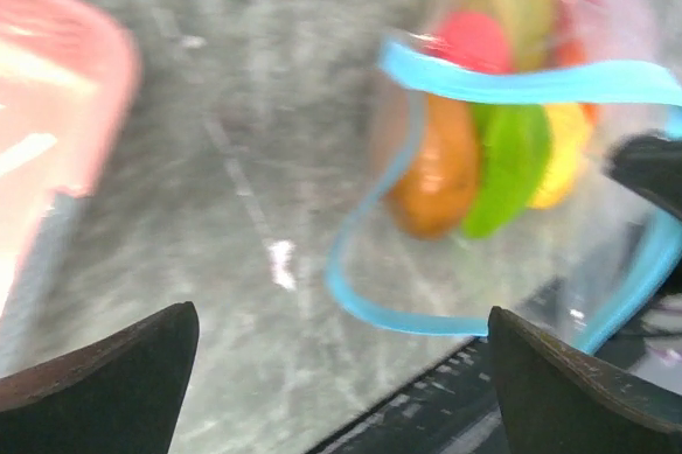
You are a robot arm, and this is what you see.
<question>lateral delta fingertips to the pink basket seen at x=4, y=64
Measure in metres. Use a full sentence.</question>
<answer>The horizontal offset in the image from the tool tip to the pink basket seen at x=4, y=64 is 0.162 metres to the left.</answer>
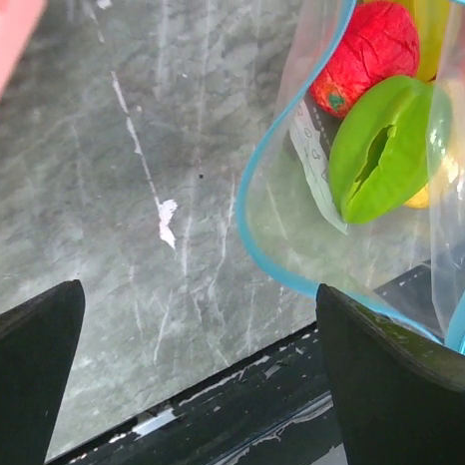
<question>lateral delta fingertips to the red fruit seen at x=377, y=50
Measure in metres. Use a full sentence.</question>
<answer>The horizontal offset in the image from the tool tip to the red fruit seen at x=377, y=50 is 0.097 metres to the right.</answer>
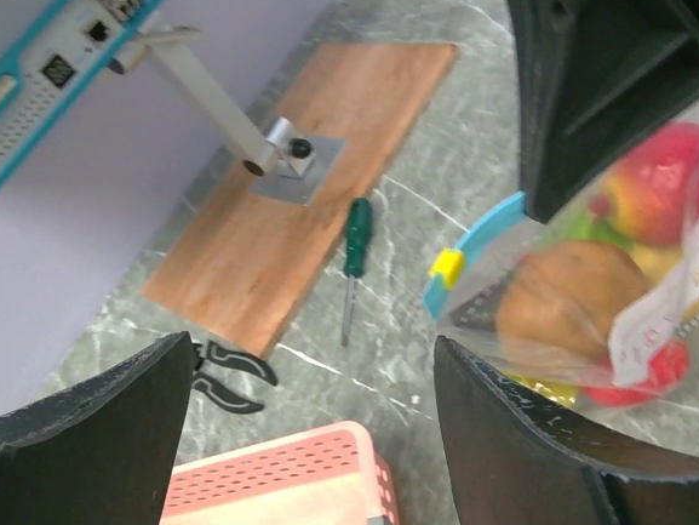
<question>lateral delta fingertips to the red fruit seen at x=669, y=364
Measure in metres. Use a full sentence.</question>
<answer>The horizontal offset in the image from the tool tip to the red fruit seen at x=669, y=364 is 0.197 metres to the right.</answer>
